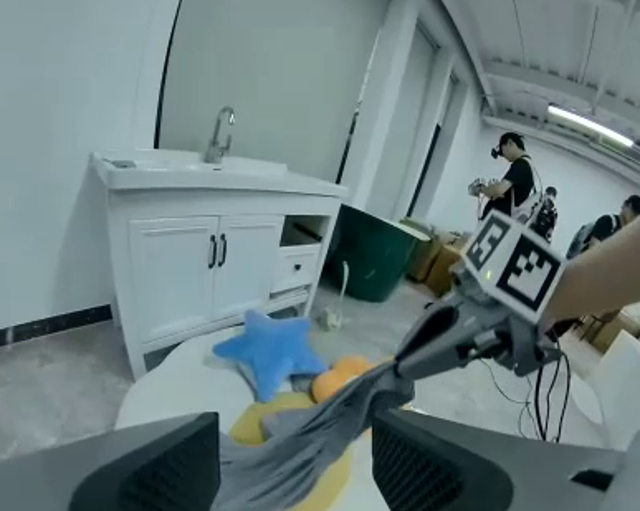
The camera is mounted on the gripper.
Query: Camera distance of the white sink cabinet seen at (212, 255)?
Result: ~82 centimeters
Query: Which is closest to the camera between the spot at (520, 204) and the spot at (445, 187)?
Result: the spot at (520, 204)
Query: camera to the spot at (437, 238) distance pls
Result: ~232 centimeters
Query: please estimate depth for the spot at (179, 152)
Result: ~97 centimeters
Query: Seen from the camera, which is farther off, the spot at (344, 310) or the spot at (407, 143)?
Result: the spot at (407, 143)
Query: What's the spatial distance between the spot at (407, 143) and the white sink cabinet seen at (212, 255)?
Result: ~249 centimeters
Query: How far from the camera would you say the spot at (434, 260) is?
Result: ~240 centimeters
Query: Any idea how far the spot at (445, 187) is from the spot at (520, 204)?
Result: ~191 centimeters
